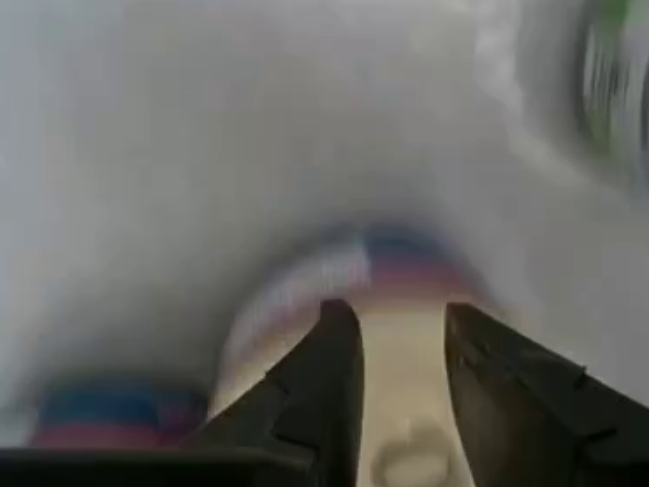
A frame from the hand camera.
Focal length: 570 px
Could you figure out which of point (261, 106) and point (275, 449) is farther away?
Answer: point (261, 106)
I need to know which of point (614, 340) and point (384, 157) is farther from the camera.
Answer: point (614, 340)
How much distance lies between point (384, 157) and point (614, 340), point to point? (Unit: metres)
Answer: 0.112
